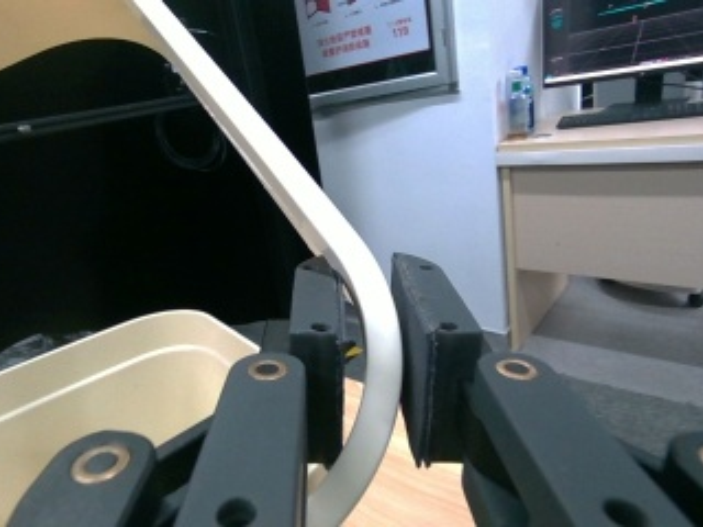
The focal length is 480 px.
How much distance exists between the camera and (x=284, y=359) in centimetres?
7.3

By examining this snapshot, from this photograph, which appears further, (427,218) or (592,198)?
(427,218)

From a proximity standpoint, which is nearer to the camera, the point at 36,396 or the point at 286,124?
the point at 36,396

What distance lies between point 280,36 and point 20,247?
38.13 inches

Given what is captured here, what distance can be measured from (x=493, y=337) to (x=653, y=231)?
0.624 metres

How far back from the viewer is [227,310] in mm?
1805

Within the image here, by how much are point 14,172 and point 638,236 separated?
167.2 centimetres

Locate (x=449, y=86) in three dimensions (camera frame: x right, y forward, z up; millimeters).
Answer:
(294, 1459, 536)

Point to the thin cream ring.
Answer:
[365,273]

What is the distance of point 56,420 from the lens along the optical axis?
0.239 m

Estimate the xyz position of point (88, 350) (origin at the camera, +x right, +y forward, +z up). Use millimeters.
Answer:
(-140, 246, -46)

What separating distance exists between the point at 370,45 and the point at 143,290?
1.090m

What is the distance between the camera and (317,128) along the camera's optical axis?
184.9 cm

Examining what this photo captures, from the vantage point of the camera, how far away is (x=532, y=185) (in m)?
1.464

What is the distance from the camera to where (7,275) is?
3.953 feet

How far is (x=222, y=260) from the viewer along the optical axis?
1.743 metres

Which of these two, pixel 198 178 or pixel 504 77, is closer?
pixel 504 77

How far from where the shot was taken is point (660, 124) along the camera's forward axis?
4.457 feet
